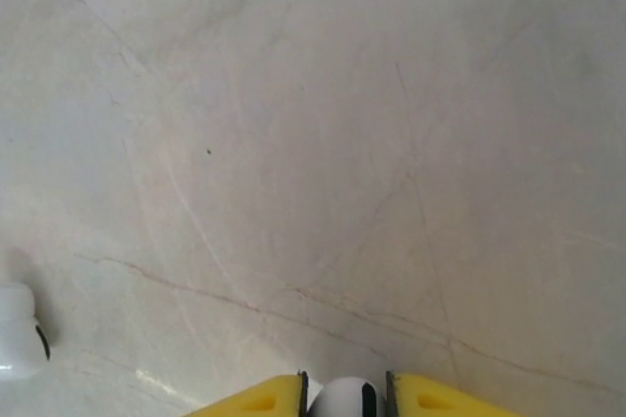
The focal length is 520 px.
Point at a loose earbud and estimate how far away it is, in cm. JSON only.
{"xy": [1, 335], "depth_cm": 11.5}
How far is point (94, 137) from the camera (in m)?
0.10
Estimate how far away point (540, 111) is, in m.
0.07
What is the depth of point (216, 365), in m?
0.11
